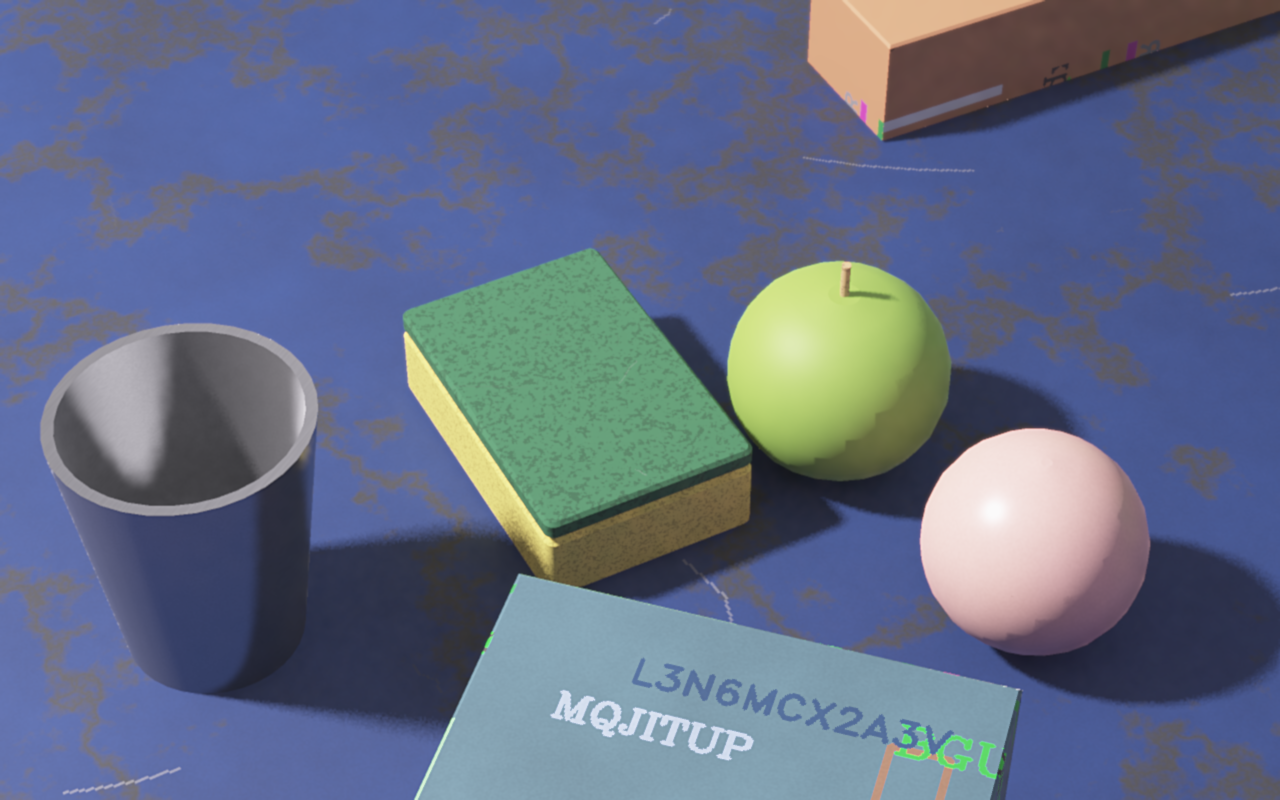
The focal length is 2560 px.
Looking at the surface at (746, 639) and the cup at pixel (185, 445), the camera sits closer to the surface at (746, 639).
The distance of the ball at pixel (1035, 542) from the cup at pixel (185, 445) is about 21.4 cm.
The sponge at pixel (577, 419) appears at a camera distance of 67.4 cm.
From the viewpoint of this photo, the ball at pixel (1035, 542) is 61.4 cm away.
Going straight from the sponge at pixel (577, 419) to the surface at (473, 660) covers 7.0 cm.
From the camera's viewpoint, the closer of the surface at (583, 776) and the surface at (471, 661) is the surface at (583, 776).
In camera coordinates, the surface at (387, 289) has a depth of 75.5 cm.
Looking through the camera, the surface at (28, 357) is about 73.4 cm away.
